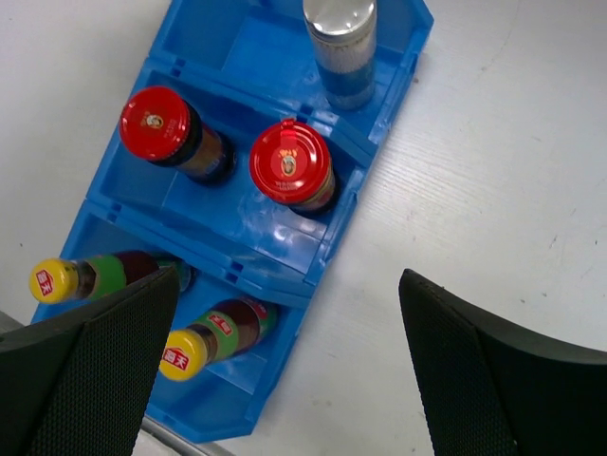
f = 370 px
Question: Looking down from my wrist, is the dark condiment bottle at (237,323) off to my left? Return a boolean.
Answer: true

Question: Lateral offset direction of the silver-topped bottle at (340,24) relative to the TCP: left or right?
Answer: right

Question: Along the gripper's pointing direction, would the dark condiment bottle at (237,323) lie beyond a 8 centimeters advance? Return a boolean.
Answer: false

Question: What is the projected distance from the fingertips to the silver-topped bottle at (340,24) along the approach direction?
Answer: approx. 22.2 centimeters

